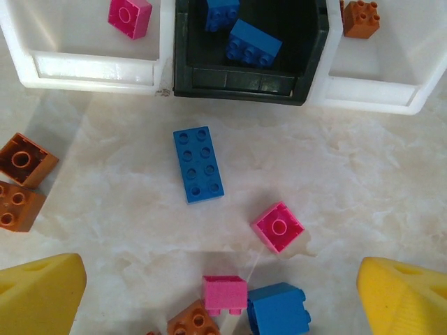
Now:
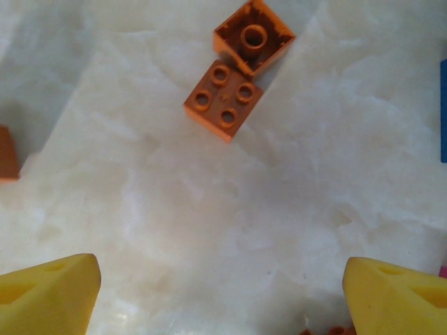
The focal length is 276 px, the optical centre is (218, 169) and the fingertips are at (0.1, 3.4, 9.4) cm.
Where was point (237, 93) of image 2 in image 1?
[12, 201]
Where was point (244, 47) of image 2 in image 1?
[15, 167]
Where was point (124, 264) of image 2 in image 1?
out of view
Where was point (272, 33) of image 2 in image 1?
[34, 154]
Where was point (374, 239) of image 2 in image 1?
[150, 271]
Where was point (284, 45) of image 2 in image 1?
[42, 161]
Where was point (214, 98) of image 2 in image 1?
out of view
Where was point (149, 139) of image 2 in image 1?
out of view
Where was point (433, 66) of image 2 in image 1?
[169, 143]
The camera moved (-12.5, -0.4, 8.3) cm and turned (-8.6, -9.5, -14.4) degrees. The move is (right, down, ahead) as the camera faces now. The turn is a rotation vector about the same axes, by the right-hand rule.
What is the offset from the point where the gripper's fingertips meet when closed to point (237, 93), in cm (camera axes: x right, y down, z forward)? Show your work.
Match in image 1: (12, 201)
Lens distortion: small
With the camera's turn undone = (12, 201) rotated by (8.6, 9.5, 14.4) degrees = (78, 117)
Disparity in x = 78 - 237 = -159 px
Pixels from centre = 78 - 218 = -140 px
Depth = (focal length · move right - pixels from centre · move ahead) / disparity = (276 · (-12.5) - (-140) · 8.3) / (-159) = (-3450 - (-1162)) / (-159) = -2288 / (-159) = 14.4 cm
Right of the camera = (x - centre x) · depth / focal length = (237 - 218) · 14.4 / 276 = 1.0 cm
Down from the camera = (y - centre y) · depth / focal length = (93 - 169) · 14.4 / 276 = -4.0 cm
From the fingertips = (right, down, depth) - fingertips = (1.0, -4.0, 14.4) - (0.1, 3.4, 9.4) = (0.9, -7.4, 5.0) cm
Between the fingers? no
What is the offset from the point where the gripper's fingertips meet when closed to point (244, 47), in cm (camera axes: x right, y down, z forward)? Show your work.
Match in image 1: (15, 167)
Lens distortion: small
With the camera's turn undone = (15, 167) rotated by (8.6, 9.5, 14.4) degrees = (85, 86)
Disparity in x = 85 - 244 = -159 px
Pixels from centre = 85 - 218 = -133 px
Depth = (focal length · move right - pixels from centre · move ahead) / disparity = (276 · (-12.5) - (-133) · 8.3) / (-159) = (-3450 - (-1103.9)) / (-159) = -2346.1 / (-159) = 14.8 cm
Right of the camera = (x - centre x) · depth / focal length = (244 - 218) · 14.8 / 276 = 1.4 cm
Down from the camera = (y - centre y) · depth / focal length = (47 - 169) · 14.8 / 276 = -6.5 cm
From the fingertips = (right, down, depth) - fingertips = (1.4, -6.5, 14.8) - (0.1, 3.4, 9.4) = (1.3, -9.9, 5.4) cm
Between the fingers? no
